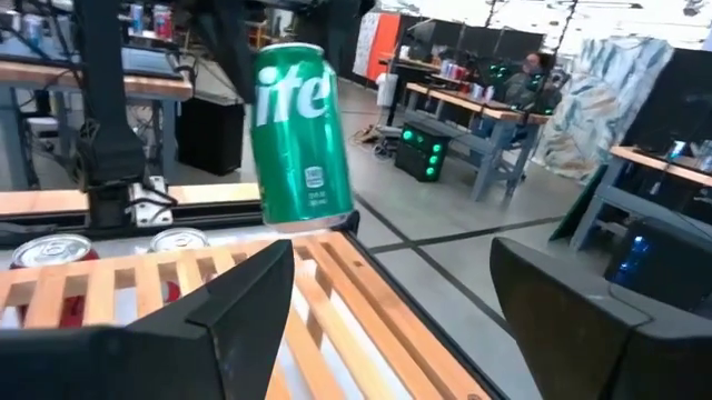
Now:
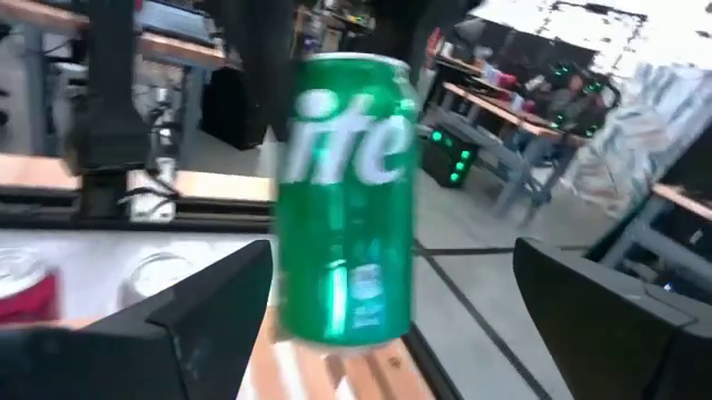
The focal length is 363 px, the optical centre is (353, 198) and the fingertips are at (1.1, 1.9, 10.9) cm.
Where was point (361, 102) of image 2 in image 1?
[294, 70]
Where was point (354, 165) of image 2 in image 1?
[296, 107]
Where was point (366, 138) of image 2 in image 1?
[301, 91]
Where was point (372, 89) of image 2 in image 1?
[300, 62]
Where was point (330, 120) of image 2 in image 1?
[277, 83]
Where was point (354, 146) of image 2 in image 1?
[294, 96]
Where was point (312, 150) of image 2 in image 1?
[268, 103]
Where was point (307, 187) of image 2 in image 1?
[269, 127]
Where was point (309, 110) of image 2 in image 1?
[264, 79]
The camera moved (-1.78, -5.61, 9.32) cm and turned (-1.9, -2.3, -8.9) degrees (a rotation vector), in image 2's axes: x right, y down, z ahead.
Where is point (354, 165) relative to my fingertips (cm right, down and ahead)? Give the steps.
In image 1: (296, 107)
Lens distortion: small
With the camera's turn undone = (296, 107) rotated by (1.9, 2.3, 8.9) degrees = (326, 88)
Disparity in y = 88 - 165 = -77 px
Pixels from centre = 88 - 198 = -110 px
Depth = (focal length * move down - pixels from centre * move ahead) / disparity = (363 * (-5.61) - (-110) * 9.32) / (-77) = (-2036.43 - (-1025.2)) / (-77) = -1011.23 / (-77) = 13.1 cm
Right of the camera = (x - centre x) * depth / focal length = (354 - 353) * 13.1 / 363 = 0.0 cm
Down from the camera = (y - centre y) * depth / focal length = (165 - 198) * 13.1 / 363 = -1.2 cm
From the fingertips = (right, down, depth) - fingertips = (0.0, -1.2, 13.1) - (1.1, 1.9, 10.9) = (-1.1, -3.1, 2.2) cm
Between the fingers? no
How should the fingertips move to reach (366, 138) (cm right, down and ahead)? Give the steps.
In image 1: (301, 91)
Lens distortion: small
With the camera's turn undone = (301, 91) rotated by (1.9, 2.3, 8.9) degrees = (333, 73)
Disparity in y = 73 - 138 = -65 px
Pixels from centre = 73 - 198 = -125 px
Depth = (focal length * move down - pixels from centre * move ahead) / disparity = (363 * (-5.61) - (-125) * 9.32) / (-65) = (-2036.43 - (-1165)) / (-65) = -871.43 / (-65) = 13.4 cm
Right of the camera = (x - centre x) * depth / focal length = (366 - 353) * 13.4 / 363 = 0.5 cm
Down from the camera = (y - centre y) * depth / focal length = (138 - 198) * 13.4 / 363 = -2.2 cm
From the fingertips = (right, down, depth) - fingertips = (0.5, -2.2, 13.4) - (1.1, 1.9, 10.9) = (-0.6, -4.1, 2.5) cm
Between the fingers? no
